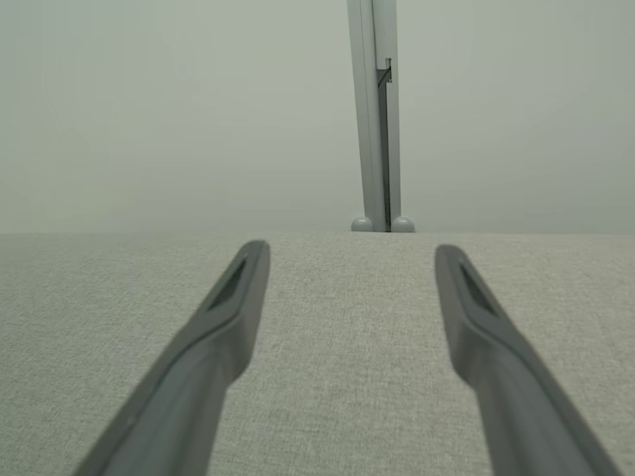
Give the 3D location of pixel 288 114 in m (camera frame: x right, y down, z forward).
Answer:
(-0.046, -0.197, 0.670)

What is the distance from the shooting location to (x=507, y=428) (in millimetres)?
63

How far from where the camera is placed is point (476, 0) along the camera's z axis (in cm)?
52.4

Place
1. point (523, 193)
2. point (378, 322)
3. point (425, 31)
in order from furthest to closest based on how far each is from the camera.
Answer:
point (523, 193) → point (425, 31) → point (378, 322)

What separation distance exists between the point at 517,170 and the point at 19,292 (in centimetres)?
62.7

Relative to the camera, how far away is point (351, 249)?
40.1 centimetres

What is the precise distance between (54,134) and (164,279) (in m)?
0.59

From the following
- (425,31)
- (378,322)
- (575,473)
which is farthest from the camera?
(425,31)

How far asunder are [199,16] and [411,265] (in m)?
0.52

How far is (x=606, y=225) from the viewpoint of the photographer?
0.61 m

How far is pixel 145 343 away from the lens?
303 mm

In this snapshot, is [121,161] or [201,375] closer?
[201,375]

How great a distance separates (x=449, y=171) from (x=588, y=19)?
268mm

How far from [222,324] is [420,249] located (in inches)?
13.02

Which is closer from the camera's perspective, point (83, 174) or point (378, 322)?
point (378, 322)

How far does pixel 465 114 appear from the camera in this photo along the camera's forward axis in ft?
1.95

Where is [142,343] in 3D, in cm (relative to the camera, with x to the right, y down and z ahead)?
(-12.0, 7.3, 30.3)

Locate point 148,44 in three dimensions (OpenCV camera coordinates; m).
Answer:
(-0.263, -0.304, 0.674)

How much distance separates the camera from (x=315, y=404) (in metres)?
0.23

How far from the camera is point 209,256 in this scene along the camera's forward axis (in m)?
0.42

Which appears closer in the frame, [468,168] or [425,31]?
[425,31]

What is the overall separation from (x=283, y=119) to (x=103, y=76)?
1.026 ft

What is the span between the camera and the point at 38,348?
1.033 feet
